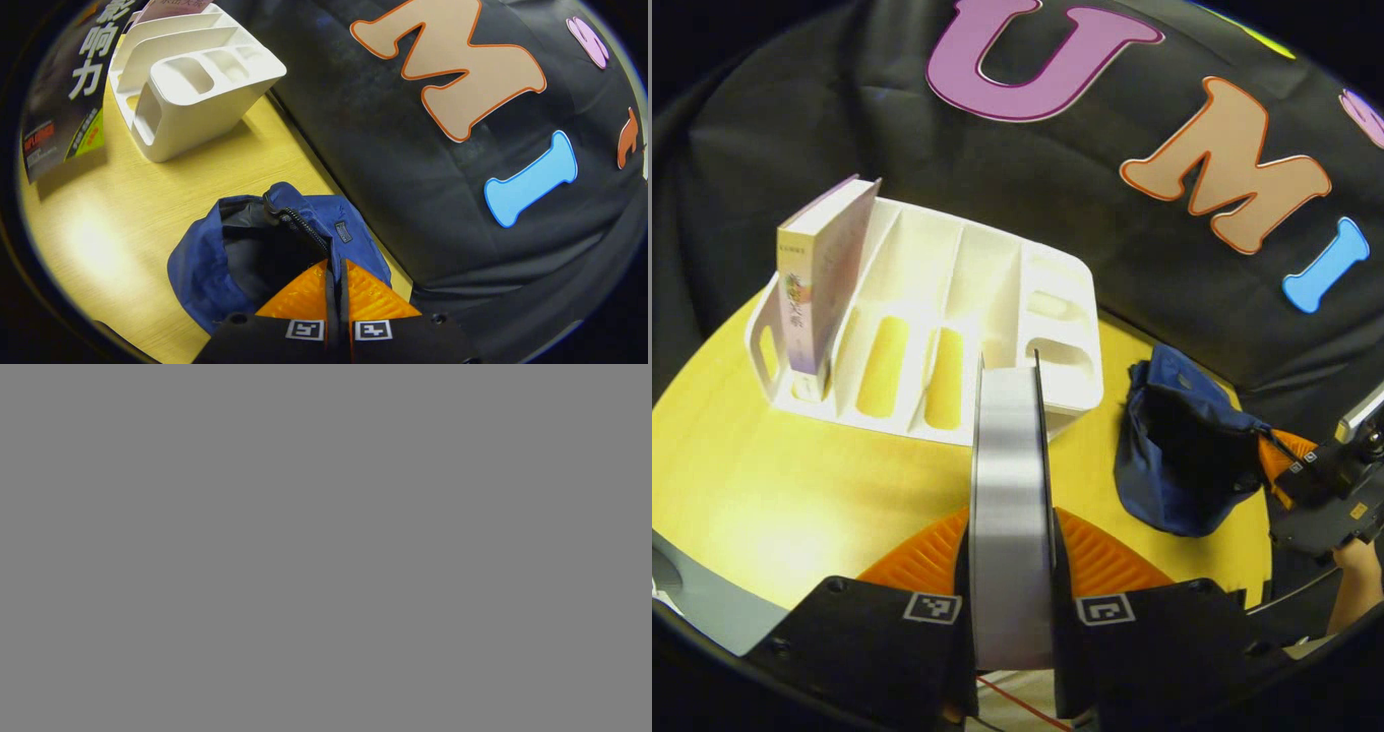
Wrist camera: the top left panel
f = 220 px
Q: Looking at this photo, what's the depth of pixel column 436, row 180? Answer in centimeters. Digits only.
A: 45
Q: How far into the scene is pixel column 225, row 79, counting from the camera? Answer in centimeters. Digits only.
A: 26
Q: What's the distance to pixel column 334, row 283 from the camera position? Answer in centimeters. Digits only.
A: 11
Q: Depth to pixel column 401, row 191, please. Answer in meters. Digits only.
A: 0.51
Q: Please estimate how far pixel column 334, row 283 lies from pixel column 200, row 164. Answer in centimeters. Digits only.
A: 33
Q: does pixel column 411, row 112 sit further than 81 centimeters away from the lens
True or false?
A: false
